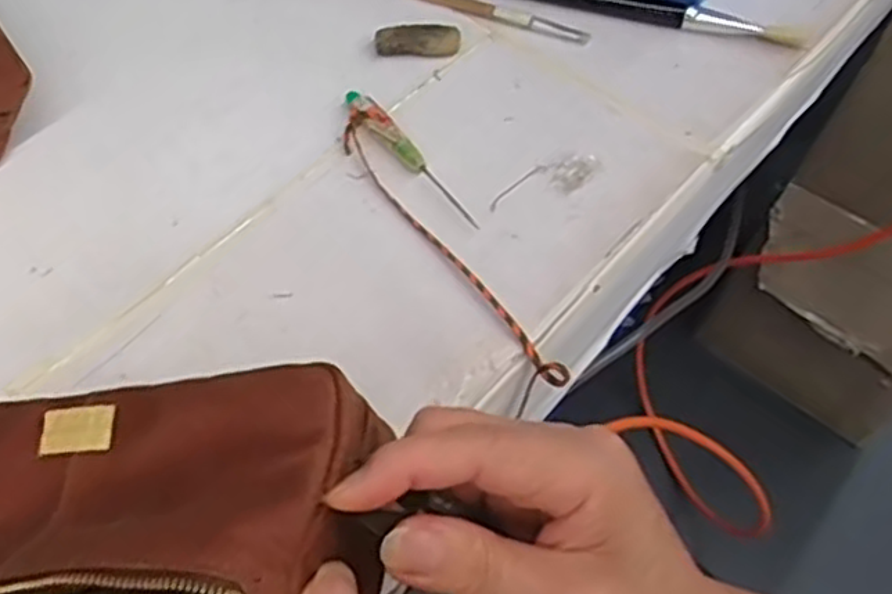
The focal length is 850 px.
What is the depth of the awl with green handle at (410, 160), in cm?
46.5
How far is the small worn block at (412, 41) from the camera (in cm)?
52.5
